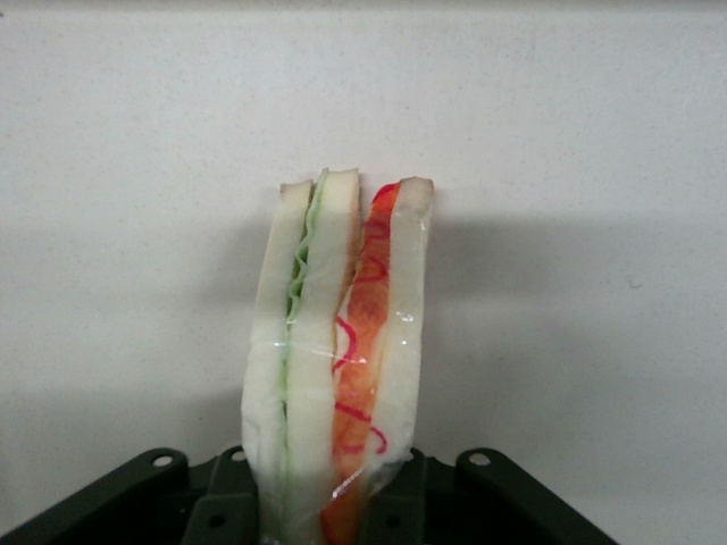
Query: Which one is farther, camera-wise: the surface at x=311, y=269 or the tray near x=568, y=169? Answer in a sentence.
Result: The tray near x=568, y=169 is the more distant one.
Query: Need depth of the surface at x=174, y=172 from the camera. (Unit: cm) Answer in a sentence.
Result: It's about 15.6 centimetres away.
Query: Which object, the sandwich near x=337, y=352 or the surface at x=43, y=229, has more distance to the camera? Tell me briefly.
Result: Farther: the surface at x=43, y=229
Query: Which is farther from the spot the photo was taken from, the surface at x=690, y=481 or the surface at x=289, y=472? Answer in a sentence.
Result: I'd go with the surface at x=690, y=481.
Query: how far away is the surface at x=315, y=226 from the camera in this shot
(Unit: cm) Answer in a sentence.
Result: Its depth is about 12.8 centimetres.
